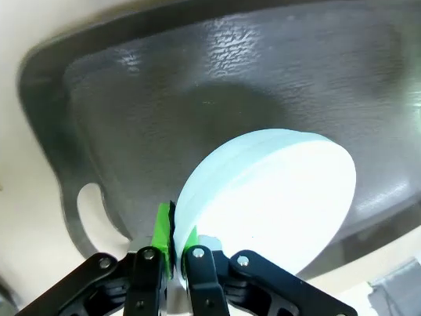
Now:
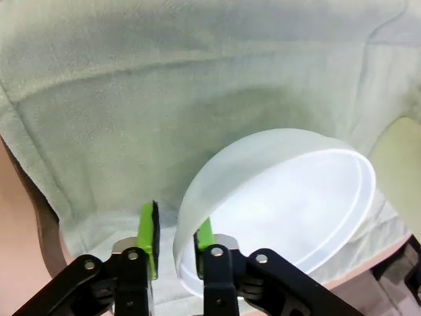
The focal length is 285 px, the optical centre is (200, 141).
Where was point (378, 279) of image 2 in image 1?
out of view
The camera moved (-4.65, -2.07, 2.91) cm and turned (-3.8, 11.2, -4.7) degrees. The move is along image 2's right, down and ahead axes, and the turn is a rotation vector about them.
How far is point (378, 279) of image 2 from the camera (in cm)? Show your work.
Match in image 1: out of view, so can't triangulate
Depth ≈ 170.6 cm
